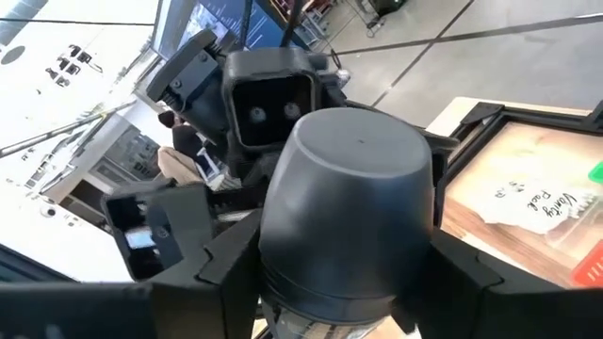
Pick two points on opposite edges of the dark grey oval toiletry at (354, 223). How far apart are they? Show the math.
Real size ≈ 4.5 cm
Endpoints: (261, 223), (432, 223)
Size in pixels = 432 - 261 = 171 px
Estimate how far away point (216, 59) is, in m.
0.212
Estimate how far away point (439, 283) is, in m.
0.074
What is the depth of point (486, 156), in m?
0.566
